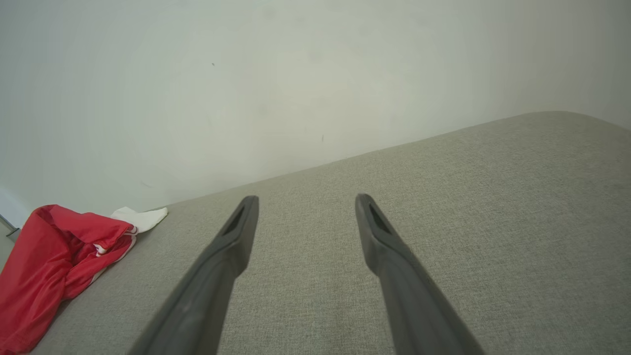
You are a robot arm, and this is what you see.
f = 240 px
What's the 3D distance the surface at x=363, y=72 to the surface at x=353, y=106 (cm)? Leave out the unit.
7.4
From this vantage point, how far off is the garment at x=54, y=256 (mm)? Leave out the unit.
360
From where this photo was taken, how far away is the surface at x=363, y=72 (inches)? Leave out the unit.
19.8
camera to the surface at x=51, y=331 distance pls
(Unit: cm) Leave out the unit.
29.8
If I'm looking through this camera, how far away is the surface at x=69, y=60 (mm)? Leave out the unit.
553
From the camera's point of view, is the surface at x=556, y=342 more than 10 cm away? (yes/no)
yes
